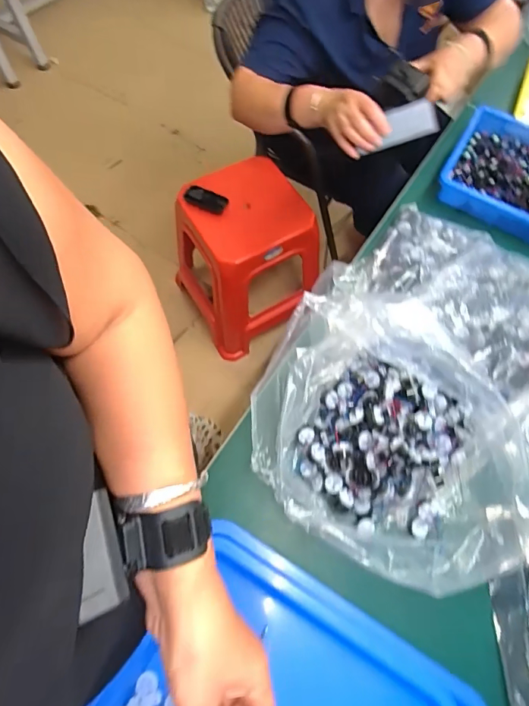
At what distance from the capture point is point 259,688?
1.079 ft

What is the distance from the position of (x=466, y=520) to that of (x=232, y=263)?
728mm

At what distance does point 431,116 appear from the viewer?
0.57 m

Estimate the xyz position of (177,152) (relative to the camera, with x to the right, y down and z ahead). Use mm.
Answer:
(-388, -907, 1825)

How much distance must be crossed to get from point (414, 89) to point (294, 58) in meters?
0.25

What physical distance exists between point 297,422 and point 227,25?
3.795ft

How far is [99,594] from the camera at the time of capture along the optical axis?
287 millimetres

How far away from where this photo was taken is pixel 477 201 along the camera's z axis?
70.7cm

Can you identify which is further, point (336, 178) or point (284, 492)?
point (336, 178)

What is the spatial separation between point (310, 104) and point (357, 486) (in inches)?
23.03

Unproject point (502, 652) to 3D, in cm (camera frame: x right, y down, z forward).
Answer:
(27.5, 33.4, 52.8)

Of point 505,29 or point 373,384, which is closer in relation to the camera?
point 373,384

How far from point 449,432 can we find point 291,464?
8.05 inches

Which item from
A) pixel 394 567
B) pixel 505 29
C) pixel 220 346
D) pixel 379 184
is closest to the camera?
pixel 394 567

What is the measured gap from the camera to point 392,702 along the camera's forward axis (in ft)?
1.69

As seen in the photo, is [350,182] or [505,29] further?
[350,182]

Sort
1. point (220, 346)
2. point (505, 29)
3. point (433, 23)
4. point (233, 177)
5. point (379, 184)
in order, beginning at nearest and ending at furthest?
point (505, 29), point (433, 23), point (233, 177), point (379, 184), point (220, 346)

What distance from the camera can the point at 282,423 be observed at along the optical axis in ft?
1.86

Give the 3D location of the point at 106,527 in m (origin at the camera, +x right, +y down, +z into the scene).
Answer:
(-0.100, 0.108, 0.304)

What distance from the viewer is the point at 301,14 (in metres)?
0.71

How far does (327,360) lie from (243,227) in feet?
2.04

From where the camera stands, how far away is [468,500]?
1.873 ft

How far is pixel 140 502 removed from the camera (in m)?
0.31
